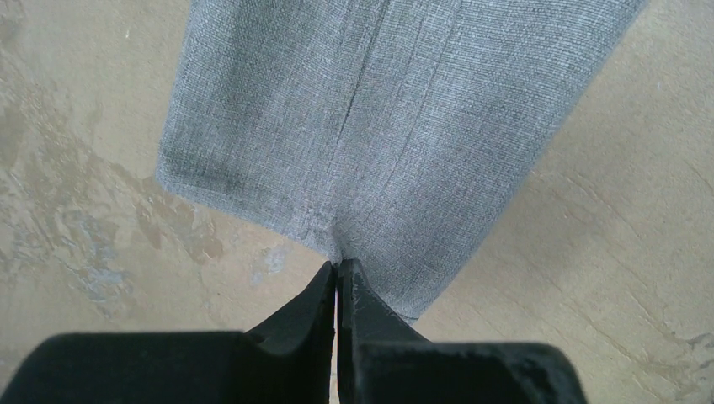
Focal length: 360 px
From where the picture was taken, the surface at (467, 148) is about 15.0cm away.
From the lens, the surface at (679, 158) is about 15.1cm away.
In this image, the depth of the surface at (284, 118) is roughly 16.1cm.
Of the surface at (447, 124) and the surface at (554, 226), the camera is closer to the surface at (447, 124).
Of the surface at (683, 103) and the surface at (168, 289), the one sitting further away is the surface at (168, 289).
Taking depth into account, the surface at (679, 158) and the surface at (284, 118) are 17.0cm apart.
